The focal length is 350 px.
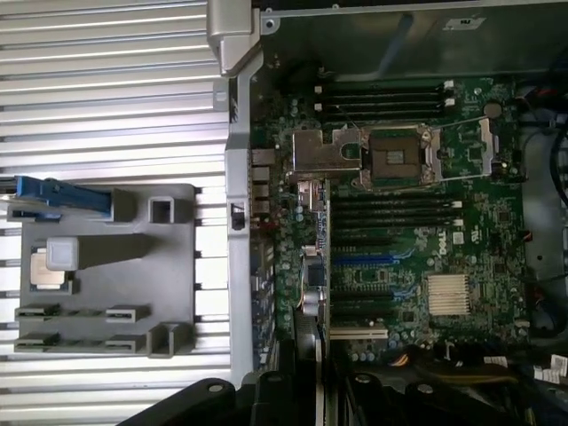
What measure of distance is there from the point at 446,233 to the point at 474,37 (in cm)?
20.1

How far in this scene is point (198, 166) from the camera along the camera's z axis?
17.14 inches

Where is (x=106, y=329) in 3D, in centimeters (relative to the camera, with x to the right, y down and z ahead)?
(-21.5, 13.6, 42.0)

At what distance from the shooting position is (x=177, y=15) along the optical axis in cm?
44.0

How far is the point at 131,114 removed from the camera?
0.443 meters

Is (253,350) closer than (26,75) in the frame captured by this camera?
Yes

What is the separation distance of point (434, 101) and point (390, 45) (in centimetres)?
10.5

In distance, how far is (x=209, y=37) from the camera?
0.270 metres

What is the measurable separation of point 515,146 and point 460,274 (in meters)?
0.161

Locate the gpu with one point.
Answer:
(310, 284)

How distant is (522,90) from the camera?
1.317 feet

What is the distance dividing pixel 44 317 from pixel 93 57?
32.8cm

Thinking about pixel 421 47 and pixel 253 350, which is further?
pixel 421 47

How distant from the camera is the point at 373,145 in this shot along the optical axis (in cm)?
40.3

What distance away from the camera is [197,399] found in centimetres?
9.2

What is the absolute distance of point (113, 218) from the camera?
1.287ft

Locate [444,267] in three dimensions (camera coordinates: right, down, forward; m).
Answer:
(0.184, 0.057, 0.397)

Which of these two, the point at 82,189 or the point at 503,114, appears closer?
the point at 82,189
